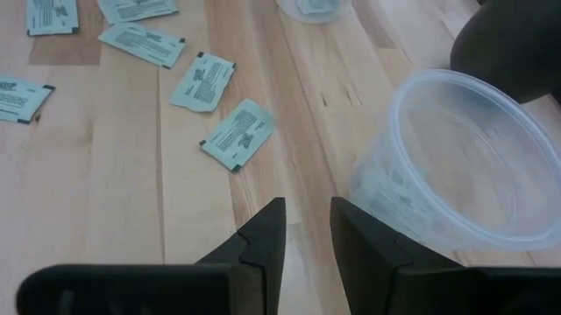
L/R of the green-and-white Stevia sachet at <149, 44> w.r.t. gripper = left
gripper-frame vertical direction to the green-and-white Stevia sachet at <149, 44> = up
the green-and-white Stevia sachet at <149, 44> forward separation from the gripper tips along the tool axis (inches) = 6.5
